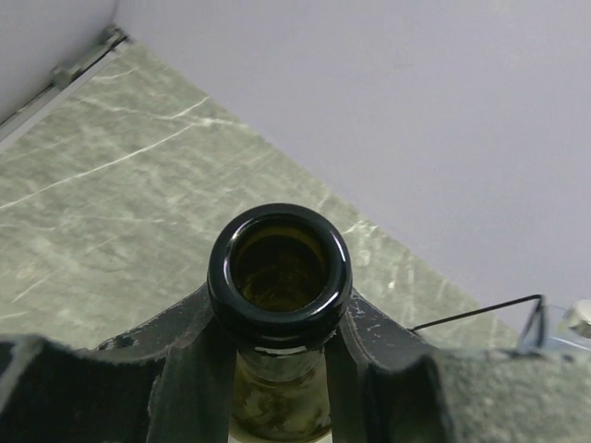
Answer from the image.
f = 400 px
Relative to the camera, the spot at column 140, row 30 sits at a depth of 53.1 cm.
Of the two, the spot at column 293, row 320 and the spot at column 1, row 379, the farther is the spot at column 293, row 320.
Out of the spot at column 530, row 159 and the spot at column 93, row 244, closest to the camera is the spot at column 93, row 244.
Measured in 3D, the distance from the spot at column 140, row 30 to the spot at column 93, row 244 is 30.8 cm.
